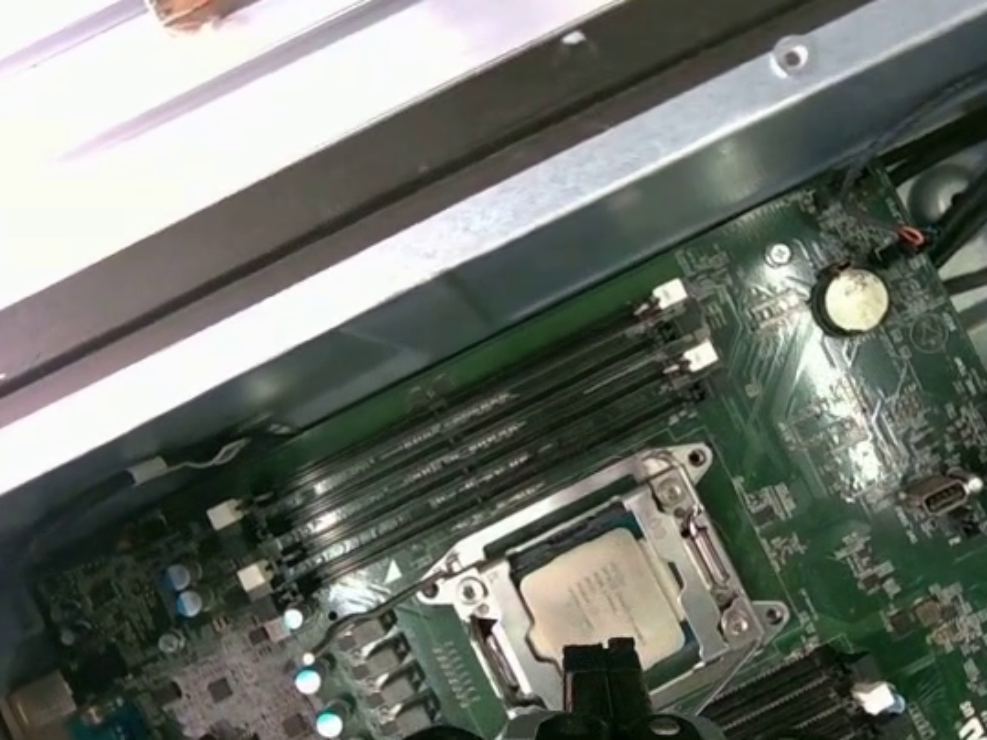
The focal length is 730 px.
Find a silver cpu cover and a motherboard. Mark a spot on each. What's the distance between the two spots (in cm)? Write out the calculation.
Silver cpu cover: at (619, 557), depth ≈ 22.2 cm
Motherboard: at (740, 462), depth ≈ 23.1 cm
Offset in the image plane ≈ 4.8 cm
Depth offset = 23.1 - 22.2 = 0.9 cm
Distance = sqrt(offset in the image plane^2 + depth offset^2) = sqrt(4.8^2 + 0.9^2) = 4.9 cm
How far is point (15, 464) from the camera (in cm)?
8.2
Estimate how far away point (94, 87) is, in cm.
25.2
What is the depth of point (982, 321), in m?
0.247
